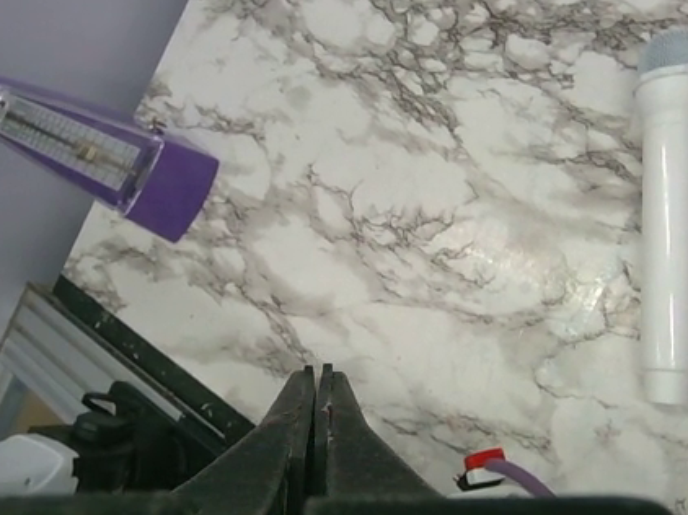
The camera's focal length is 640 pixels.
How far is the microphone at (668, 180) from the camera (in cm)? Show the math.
True size ≈ 23.0 cm
Edges: (651, 402), (681, 30)
Size in the image = sqrt((681 - 651)^2 + (402 - 30)^2) = 373 px
Distance = focal length * true size / size in the image = 640 * 23.0 / 373 = 39.5 cm
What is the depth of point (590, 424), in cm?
42.2
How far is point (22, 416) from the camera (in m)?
0.703
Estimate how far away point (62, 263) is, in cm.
75.6
